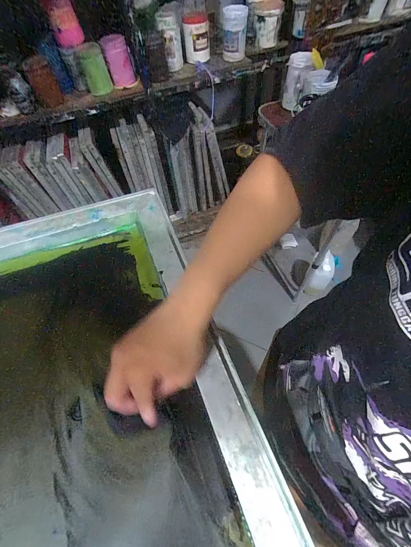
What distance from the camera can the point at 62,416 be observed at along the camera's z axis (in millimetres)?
258

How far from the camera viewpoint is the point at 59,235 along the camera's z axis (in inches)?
14.35

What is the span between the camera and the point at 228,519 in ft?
0.71

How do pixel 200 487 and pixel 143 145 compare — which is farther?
pixel 143 145

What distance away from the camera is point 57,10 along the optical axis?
839mm

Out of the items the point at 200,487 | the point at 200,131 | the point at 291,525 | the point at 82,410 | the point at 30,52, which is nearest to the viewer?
the point at 291,525

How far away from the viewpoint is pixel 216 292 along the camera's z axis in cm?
23.6

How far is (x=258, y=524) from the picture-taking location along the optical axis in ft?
0.63

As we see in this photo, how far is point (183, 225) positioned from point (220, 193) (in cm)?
29.1

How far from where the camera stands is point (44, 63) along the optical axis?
0.92 meters

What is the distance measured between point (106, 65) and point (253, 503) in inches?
52.96

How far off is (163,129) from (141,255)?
99.9 centimetres

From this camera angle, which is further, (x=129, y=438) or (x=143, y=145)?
(x=143, y=145)

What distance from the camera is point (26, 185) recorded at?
1118 mm

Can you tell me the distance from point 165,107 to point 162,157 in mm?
218

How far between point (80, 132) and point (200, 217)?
73.2cm

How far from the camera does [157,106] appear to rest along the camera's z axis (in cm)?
108.6

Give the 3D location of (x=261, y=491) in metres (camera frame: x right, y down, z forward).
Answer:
(0.045, 0.174, 0.206)

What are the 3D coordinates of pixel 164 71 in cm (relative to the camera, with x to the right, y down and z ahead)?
(-16.2, -79.6, 101.5)

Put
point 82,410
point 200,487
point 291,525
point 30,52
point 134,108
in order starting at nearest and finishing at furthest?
point 291,525 < point 200,487 < point 82,410 < point 30,52 < point 134,108

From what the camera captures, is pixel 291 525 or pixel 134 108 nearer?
pixel 291 525

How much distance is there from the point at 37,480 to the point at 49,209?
4.098ft

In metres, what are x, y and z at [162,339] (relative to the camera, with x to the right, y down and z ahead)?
(-0.037, 0.057, 0.220)
